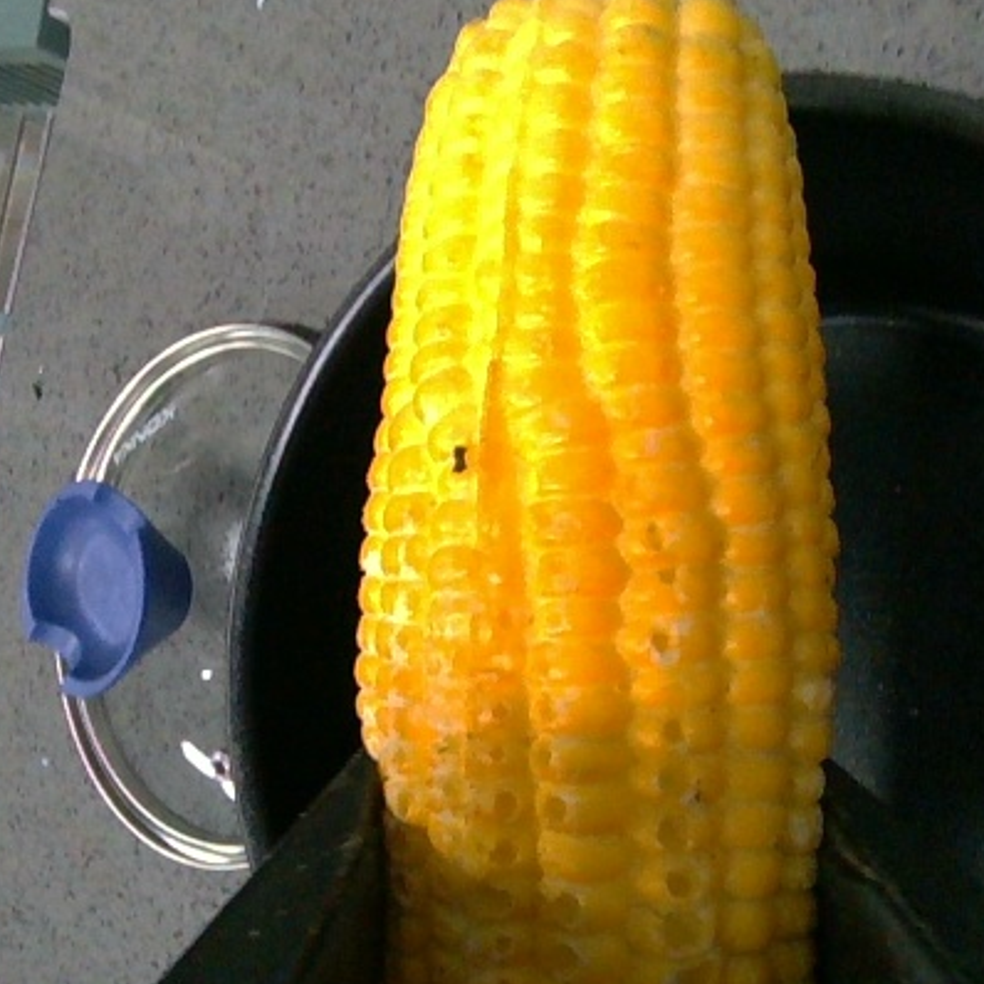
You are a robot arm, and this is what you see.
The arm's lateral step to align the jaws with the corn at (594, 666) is 0.1 centimeters to the right.
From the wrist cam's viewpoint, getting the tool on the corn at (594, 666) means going up.
